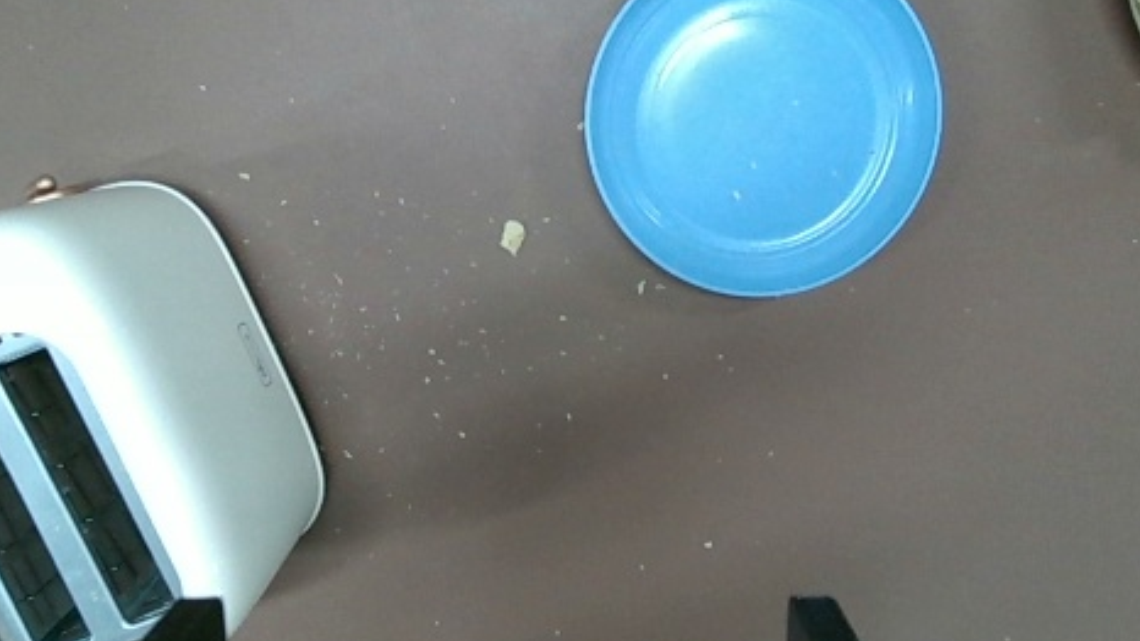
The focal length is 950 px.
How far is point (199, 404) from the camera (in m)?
0.432
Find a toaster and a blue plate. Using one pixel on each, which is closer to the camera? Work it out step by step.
Toaster: at (59, 387), depth ≈ 43.1 cm
Blue plate: at (766, 99), depth ≈ 53.8 cm
Depths: 43.1 < 53.8
Answer: toaster
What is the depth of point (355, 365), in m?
0.565
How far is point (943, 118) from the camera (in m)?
0.551
